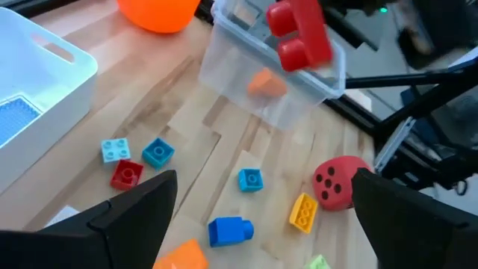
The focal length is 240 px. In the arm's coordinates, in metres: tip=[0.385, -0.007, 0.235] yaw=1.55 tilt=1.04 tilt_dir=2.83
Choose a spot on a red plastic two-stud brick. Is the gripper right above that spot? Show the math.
Red plastic two-stud brick: pixel (128, 171)
Where the gripper would land: (159, 260)
Error right in the picture ≈ -0.061 m
Error up in the picture ≈ 0.097 m
Picture right, in the arm's axes = (cos(yaw), sin(yaw)) = (cos(1.55), sin(1.55)) = (0.021, 1.000)
Picture up, in the arm's axes = (-sin(yaw), cos(yaw)) = (-1.000, 0.021)
Move = error right × picture right + error up × picture up = -0.061 × (0.021, 1.000) + 0.097 × (-1.000, 0.021) = (-0.098, -0.059) m
Target = tip + move = (0.385, -0.007) + (-0.098, -0.059) = (0.287, -0.066) m
Length of the move = √((-0.098)² + (-0.059)²) = 0.114 m
Lined up (within 0.02 m)? 0.114 ≥ 0.02, so no
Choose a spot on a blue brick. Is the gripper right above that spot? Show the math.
Blue brick: pixel (231, 229)
Where the gripper would land: (159, 260)
Error right in the picture ≈ 0.081 m
Error up in the picture ≈ 0.040 m
Picture right, in the arm's axes = (cos(yaw), sin(yaw)) = (cos(1.55), sin(1.55)) = (0.021, 1.000)
Picture up, in the arm's axes = (-sin(yaw), cos(yaw)) = (-1.000, 0.021)
Move = error right × picture right + error up × picture up = 0.081 × (0.021, 1.000) + 0.040 × (-1.000, 0.021) = (-0.038, 0.082) m
Target = tip + move = (0.385, -0.007) + (-0.038, 0.082) = (0.347, 0.075) m
Length of the move = √((-0.038)² + 0.082²) = 0.090 m
Lined up (within 0.02 m)? 0.090 ≥ 0.02, so no
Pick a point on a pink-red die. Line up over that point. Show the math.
Pink-red die: pixel (336, 171)
Where the gripper would land: (159, 260)
Error right in the picture ≈ 0.263 m
Error up in the picture ≈ 0.151 m
Picture right, in the arm's axes = (cos(yaw), sin(yaw)) = (cos(1.55), sin(1.55)) = (0.021, 1.000)
Picture up, in the arm's axes = (-sin(yaw), cos(yaw)) = (-1.000, 0.021)
Move = error right × picture right + error up × picture up = 0.263 × (0.021, 1.000) + 0.151 × (-1.000, 0.021) = (-0.145, 0.266) m
Target = tip + move = (0.385, -0.007) + (-0.145, 0.266) = (0.240, 0.259) m
Length of the move = √((-0.145)² + 0.266²) = 0.303 m
Lined up already (within 0.02 m)? 0.303 ≥ 0.02, so no
